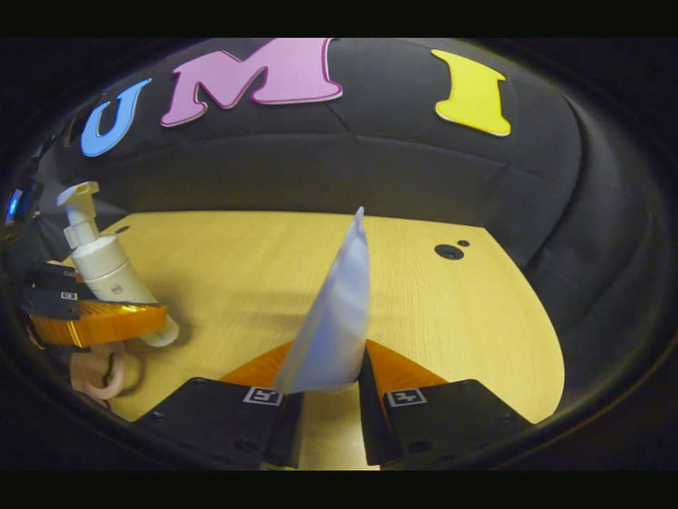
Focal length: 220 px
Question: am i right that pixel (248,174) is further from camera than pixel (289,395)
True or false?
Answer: true

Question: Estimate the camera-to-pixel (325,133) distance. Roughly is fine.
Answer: about 0.35 metres

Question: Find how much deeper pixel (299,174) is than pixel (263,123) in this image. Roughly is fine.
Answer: about 0.10 metres

